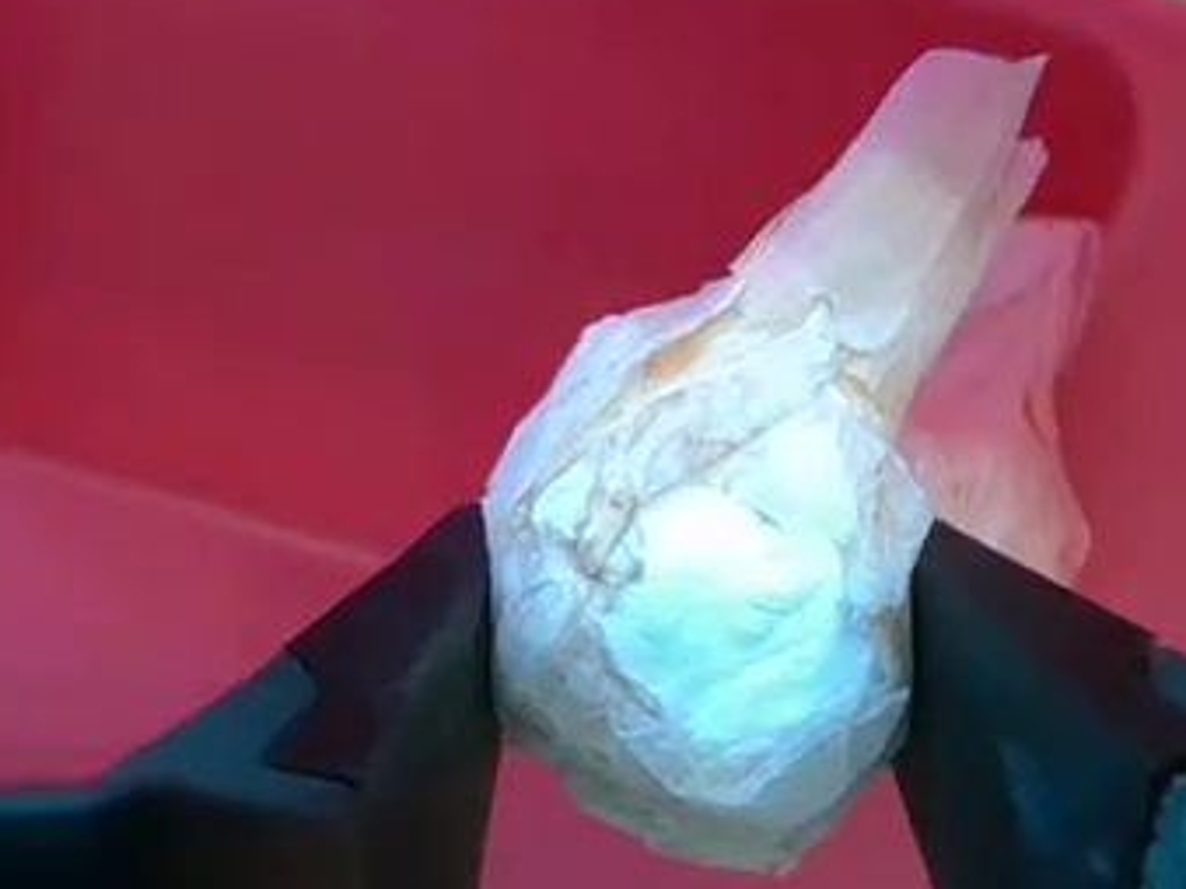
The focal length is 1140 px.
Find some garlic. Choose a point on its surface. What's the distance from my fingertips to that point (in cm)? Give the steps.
Where the fingertips would meet: at (709, 554), depth ≈ 10.9 cm
Garlic: at (736, 533), depth ≈ 8.5 cm
Forward = object depth - fingertip depth = 8.5 - 10.9 = -2.4 cm
Right of the fingertips ≈ 0.0 cm
Down from the fingertips ≈ -0.6 cm
Straight-line distance = √(forward² + right² + down²) = √((-2.4)² + 0.0² + (-0.6)²) = 2.5 cm
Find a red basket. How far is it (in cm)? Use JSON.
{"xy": [159, 253], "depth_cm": 16.3}
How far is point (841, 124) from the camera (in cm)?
14.5
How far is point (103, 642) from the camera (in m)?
0.177
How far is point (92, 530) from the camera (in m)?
0.182
